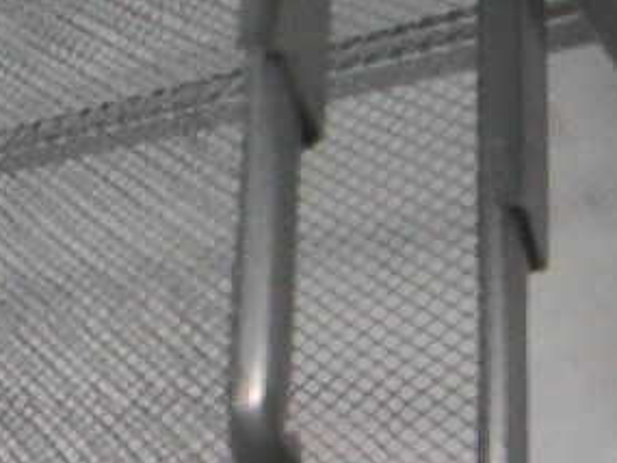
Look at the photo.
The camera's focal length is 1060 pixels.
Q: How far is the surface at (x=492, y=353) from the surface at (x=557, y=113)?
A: 4 inches
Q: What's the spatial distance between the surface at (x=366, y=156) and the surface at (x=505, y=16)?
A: 4 inches
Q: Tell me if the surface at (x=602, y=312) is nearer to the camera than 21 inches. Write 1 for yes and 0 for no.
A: 1
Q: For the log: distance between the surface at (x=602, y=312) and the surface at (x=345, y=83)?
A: 3 inches
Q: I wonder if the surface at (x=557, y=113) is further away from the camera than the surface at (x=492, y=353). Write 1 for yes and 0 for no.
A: 1
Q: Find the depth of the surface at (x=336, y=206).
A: 10 inches
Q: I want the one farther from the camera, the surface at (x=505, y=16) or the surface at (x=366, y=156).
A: the surface at (x=366, y=156)
